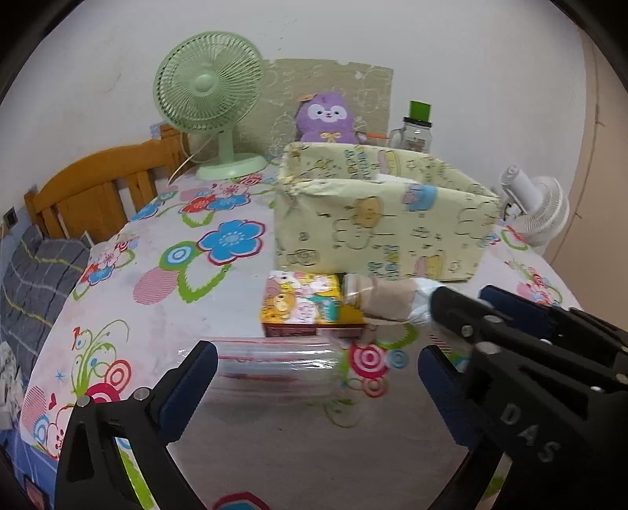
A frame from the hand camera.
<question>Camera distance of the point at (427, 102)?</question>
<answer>about 50.8 cm</answer>
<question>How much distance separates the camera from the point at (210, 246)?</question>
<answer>about 25.9 cm</answer>
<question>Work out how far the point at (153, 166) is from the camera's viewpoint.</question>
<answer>about 52.5 cm</answer>
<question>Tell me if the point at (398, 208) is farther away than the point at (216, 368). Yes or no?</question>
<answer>yes</answer>
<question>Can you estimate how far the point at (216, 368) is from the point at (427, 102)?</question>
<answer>about 76.5 cm</answer>
